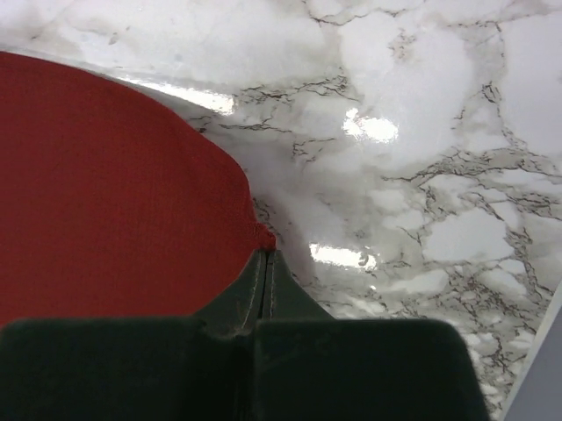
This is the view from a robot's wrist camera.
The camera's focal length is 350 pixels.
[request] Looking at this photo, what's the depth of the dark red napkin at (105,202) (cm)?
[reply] 24.8cm.
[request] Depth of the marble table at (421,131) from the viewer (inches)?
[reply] 8.5in.
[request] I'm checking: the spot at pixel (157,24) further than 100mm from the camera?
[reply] Yes.
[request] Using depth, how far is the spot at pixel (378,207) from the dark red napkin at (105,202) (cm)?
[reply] 19.4cm.
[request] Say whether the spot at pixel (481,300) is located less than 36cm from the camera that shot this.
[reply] Yes.
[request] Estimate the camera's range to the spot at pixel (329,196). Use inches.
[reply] 9.3in.
